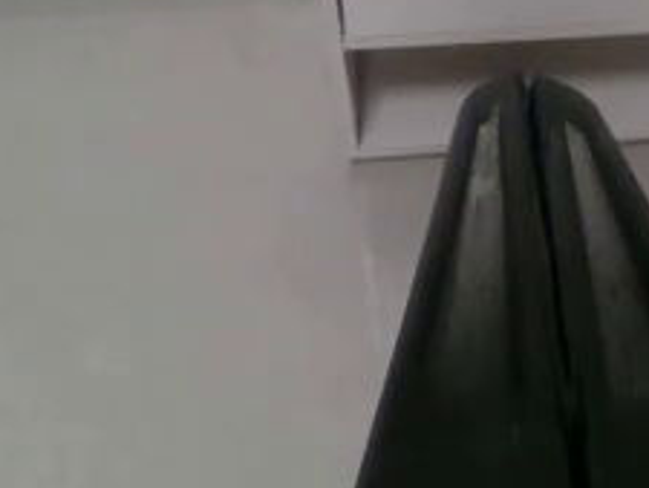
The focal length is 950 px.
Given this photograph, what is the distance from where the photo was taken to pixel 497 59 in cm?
62.7

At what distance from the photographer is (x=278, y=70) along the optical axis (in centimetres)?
66.4

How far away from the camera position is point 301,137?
25.11 inches

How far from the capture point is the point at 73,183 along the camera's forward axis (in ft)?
2.09

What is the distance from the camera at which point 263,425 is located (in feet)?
1.80

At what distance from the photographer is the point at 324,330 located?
57.3 centimetres

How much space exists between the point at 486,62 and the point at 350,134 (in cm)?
11.1

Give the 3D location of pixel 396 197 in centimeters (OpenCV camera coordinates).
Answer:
(4.6, -3.1, 61.0)

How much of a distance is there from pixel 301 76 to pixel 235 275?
15.6 centimetres

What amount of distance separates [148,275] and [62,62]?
0.19 meters

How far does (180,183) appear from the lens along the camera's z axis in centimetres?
63.1

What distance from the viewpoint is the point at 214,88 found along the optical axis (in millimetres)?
662

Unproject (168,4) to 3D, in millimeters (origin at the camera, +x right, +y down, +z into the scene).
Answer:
(-114, -177, 699)

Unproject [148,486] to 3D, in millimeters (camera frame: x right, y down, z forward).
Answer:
(-92, 128, 537)

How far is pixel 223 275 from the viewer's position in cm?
59.6

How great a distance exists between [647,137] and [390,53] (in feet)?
0.60

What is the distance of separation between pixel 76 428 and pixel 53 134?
0.21 m
